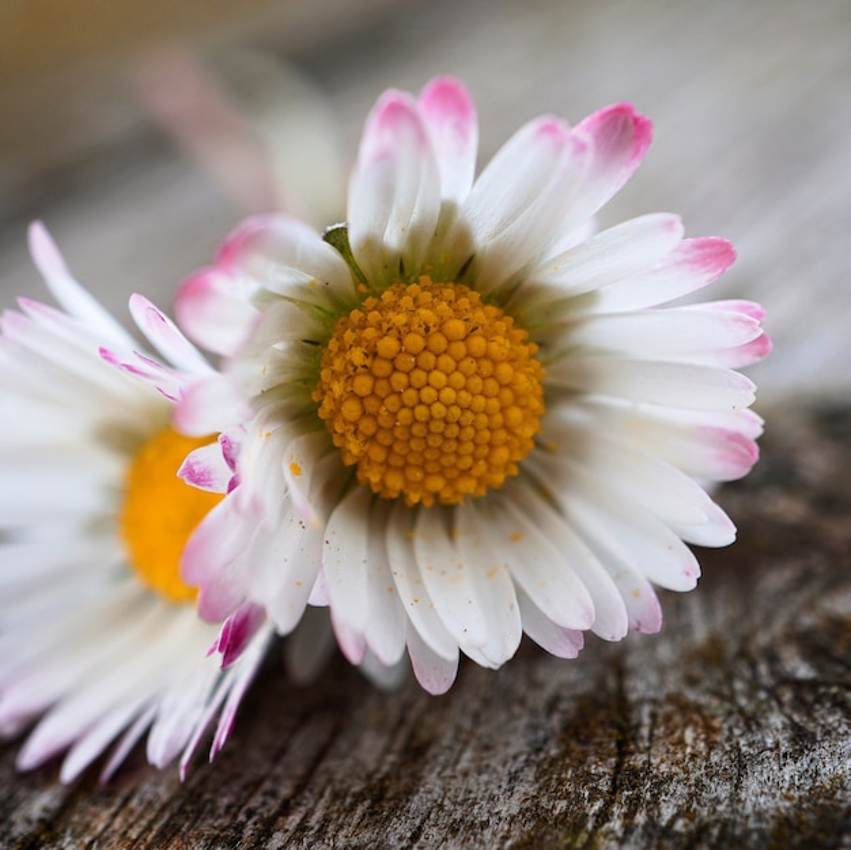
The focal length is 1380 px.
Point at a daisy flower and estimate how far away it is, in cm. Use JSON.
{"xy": [471, 395], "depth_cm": 4.8}
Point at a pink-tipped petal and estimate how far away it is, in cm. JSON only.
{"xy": [393, 189], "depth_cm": 4.4}
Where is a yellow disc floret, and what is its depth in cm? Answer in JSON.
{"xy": [430, 392], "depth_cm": 4.7}
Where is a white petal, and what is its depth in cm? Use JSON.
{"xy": [655, 382], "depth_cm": 4.8}
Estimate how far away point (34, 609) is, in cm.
5.6
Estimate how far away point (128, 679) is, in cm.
5.5
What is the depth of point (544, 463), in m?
0.052
